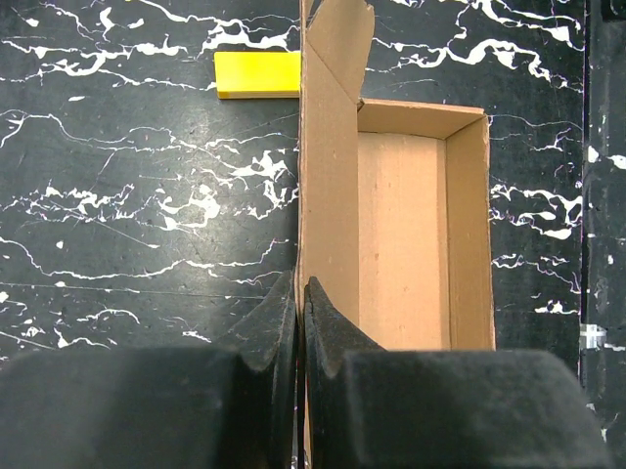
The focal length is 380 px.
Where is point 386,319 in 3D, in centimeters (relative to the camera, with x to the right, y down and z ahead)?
(6.2, 6.3, 29.4)

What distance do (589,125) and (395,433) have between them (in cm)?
41.4

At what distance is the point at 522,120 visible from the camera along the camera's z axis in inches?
12.82

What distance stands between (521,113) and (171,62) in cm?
28.8

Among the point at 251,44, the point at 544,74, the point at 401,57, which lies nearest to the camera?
the point at 251,44

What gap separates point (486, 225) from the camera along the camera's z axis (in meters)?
0.27

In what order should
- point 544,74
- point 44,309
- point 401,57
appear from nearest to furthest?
1. point 44,309
2. point 401,57
3. point 544,74

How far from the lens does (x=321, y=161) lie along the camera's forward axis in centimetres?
16.9

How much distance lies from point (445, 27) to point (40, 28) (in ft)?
1.01

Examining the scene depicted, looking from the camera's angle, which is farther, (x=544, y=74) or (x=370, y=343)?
(x=544, y=74)

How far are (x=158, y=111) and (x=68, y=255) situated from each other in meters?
0.12

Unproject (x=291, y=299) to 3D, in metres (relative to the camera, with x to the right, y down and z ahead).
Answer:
(-0.004, 0.019, 0.115)

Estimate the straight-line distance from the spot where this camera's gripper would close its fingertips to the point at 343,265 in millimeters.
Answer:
58

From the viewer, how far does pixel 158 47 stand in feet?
0.91

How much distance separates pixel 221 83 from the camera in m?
0.27

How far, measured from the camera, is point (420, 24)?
0.31 meters

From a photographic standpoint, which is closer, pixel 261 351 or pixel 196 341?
pixel 261 351

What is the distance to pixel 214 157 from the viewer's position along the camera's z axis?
27.9 cm

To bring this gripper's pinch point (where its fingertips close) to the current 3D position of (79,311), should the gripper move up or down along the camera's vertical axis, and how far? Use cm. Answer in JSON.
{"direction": "down", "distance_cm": 3.2}

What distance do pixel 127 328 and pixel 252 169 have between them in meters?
0.14

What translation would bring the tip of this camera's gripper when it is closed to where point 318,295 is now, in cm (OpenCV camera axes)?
(0.6, -0.1, -3.1)

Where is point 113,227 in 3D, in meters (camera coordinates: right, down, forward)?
(-0.133, -0.007, 0.265)

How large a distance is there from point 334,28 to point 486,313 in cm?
20.9

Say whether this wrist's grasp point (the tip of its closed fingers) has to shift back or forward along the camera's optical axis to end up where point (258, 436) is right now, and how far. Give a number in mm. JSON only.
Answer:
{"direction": "back", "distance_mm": 93}

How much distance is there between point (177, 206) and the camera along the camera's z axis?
0.27 metres

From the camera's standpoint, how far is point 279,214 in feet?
0.94
